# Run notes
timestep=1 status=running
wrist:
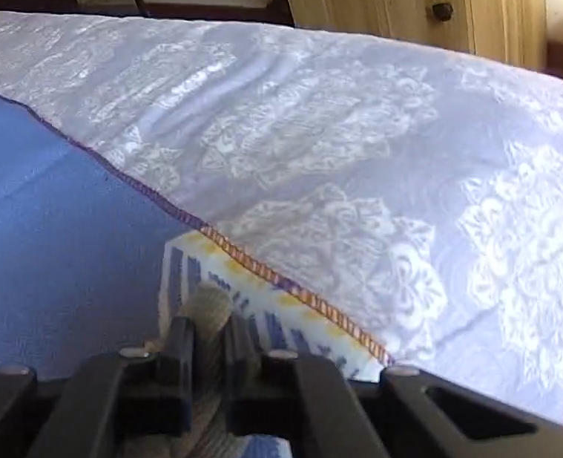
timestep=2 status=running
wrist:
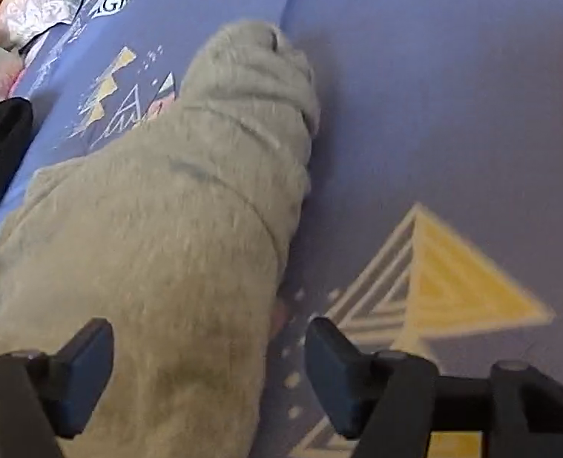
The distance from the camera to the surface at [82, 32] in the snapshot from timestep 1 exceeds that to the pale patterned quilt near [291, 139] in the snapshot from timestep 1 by 8.9 in.
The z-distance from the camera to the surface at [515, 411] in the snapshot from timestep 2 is 3.1 in.
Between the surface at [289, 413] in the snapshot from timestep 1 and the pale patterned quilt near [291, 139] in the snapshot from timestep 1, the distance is 6.2 in.
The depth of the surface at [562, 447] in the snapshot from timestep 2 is 2.5 in.
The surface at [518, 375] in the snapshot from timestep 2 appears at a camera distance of 3.5 in.
